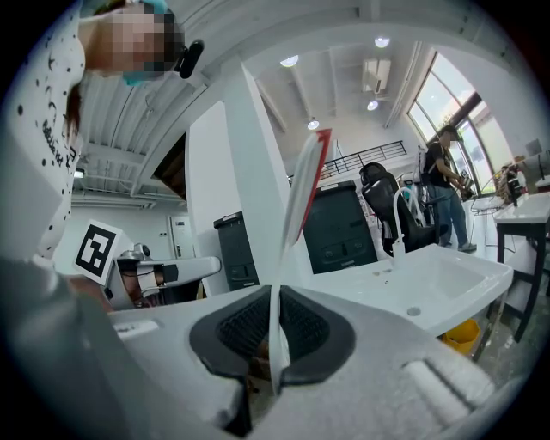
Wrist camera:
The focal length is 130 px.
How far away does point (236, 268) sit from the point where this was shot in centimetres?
102.4
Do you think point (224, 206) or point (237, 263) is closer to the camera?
point (237, 263)
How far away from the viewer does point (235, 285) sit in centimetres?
102.8
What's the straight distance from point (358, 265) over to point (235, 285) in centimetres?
100.6
